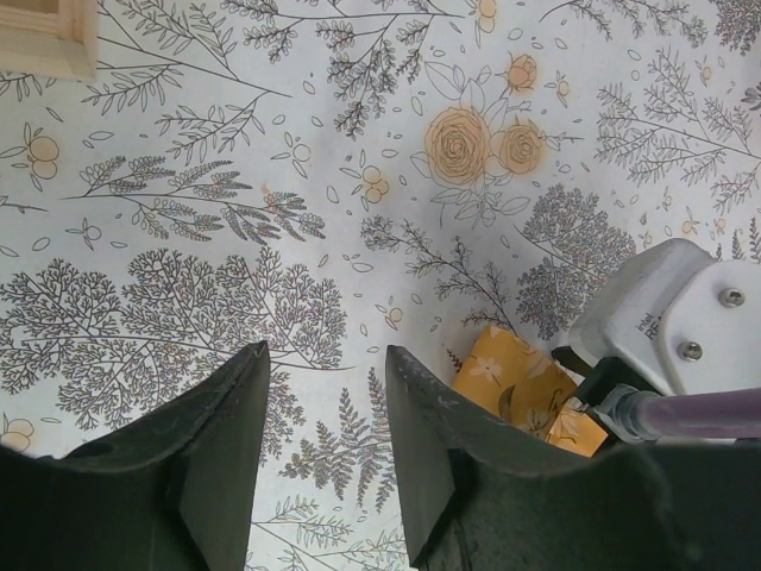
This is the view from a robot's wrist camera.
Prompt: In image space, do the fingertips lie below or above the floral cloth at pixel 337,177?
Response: In the camera image, the fingertips are below the floral cloth at pixel 337,177.

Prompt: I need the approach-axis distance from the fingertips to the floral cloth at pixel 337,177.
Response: About 11.7 centimetres along the axis.

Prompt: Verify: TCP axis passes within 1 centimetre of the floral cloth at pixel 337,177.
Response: Nope.

